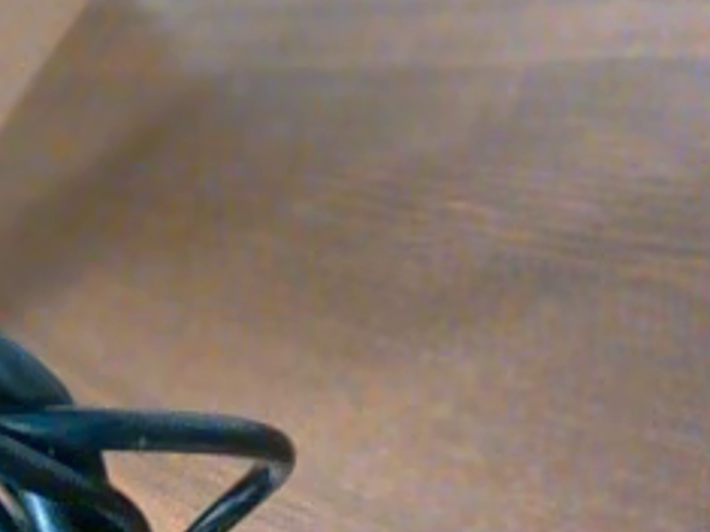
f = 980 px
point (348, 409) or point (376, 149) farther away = point (376, 149)
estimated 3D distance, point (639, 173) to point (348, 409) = 15 cm
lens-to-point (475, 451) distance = 40 cm
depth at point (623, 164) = 45 cm
